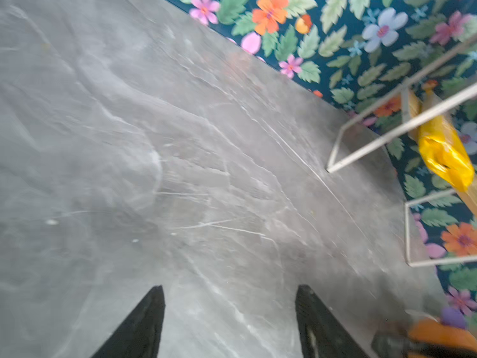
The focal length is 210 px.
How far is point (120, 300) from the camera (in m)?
0.190
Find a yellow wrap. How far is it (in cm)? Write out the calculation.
Pixel: (441, 147)
Edge pixels: (427, 166), (463, 147)
Apparent size = √((463 − 427)² + (166 − 147)²) = 41 px
Actual size ≈ 6.1 cm
Distance from the camera = focal length × actual size ÷ apparent size = 210 × 6.1 ÷ 41 = 31.2 cm
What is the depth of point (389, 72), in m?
0.587
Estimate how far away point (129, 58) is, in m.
0.300
